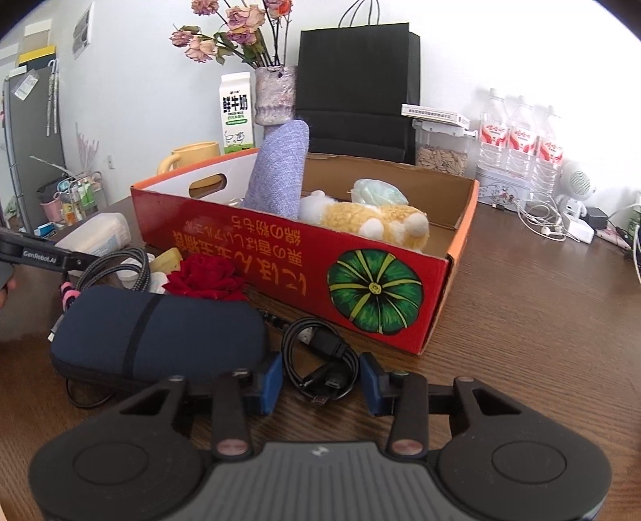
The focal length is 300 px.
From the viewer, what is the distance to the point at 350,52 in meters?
0.45

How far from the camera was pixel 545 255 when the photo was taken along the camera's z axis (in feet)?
1.01

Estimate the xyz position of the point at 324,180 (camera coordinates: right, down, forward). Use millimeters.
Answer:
(4, -152, 398)

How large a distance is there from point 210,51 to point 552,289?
0.77 metres

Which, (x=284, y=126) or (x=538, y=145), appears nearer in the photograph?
(x=284, y=126)

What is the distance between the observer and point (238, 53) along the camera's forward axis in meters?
0.53

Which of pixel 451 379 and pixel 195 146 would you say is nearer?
pixel 451 379

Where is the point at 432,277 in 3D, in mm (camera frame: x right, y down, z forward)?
(56, -6, 143)

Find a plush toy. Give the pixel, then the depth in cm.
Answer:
(377,221), 21.1 cm

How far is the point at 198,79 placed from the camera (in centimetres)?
75.1

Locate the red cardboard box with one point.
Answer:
(281, 257)

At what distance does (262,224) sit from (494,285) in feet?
0.70

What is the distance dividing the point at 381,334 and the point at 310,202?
0.444ft

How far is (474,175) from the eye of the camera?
0.49 metres

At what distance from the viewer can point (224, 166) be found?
37.7 cm

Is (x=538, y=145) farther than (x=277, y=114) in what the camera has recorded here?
No

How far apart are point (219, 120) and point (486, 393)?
99.9cm

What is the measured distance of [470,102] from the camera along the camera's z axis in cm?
47.4

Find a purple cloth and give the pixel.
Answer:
(281,172)

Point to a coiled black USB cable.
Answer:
[321,357]

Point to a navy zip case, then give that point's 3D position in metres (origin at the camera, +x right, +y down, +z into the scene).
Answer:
[160, 333], at (-0.086, 0.024, 0.143)

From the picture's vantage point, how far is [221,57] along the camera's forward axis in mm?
507
